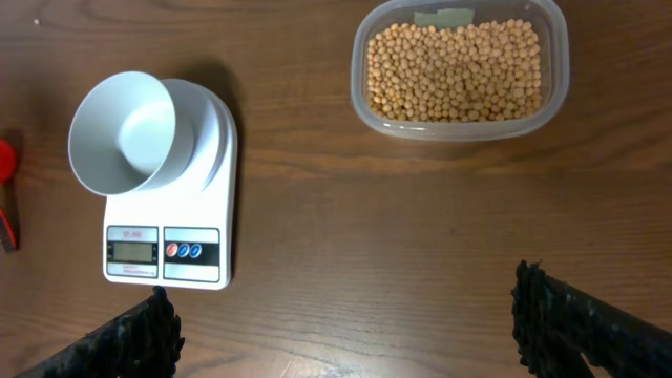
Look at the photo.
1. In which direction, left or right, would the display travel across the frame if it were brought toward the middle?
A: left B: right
B
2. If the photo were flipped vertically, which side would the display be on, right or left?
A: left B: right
A
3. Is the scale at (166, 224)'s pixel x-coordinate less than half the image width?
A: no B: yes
B
